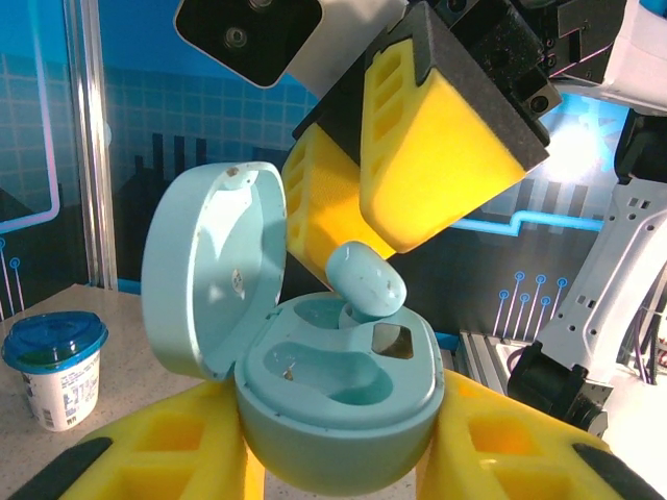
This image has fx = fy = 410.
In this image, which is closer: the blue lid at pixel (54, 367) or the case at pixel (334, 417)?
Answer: case
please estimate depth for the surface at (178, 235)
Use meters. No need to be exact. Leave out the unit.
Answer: 0.06
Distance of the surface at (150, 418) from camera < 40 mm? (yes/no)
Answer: No.
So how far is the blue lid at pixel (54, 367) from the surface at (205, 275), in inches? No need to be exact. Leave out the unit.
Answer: 17
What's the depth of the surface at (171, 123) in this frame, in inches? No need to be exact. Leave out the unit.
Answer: 29
